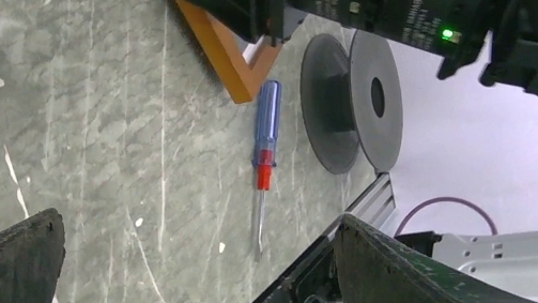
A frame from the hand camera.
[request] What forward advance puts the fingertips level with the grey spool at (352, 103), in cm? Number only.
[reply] 32
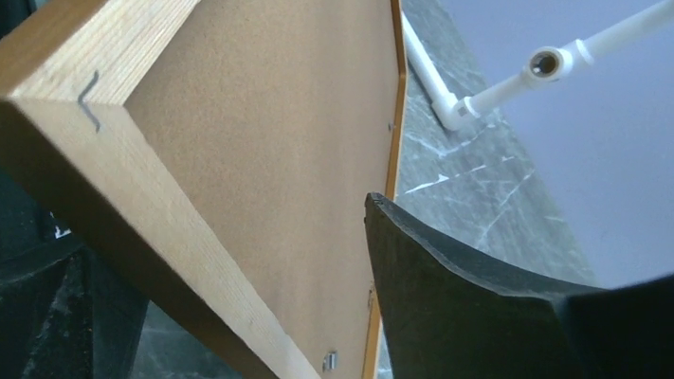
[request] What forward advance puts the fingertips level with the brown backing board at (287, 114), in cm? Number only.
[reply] 4
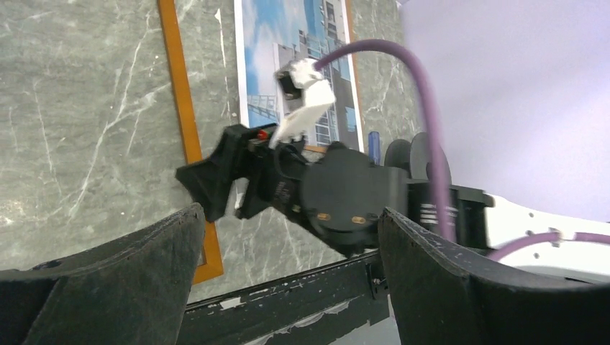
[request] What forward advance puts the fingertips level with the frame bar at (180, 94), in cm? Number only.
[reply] 26
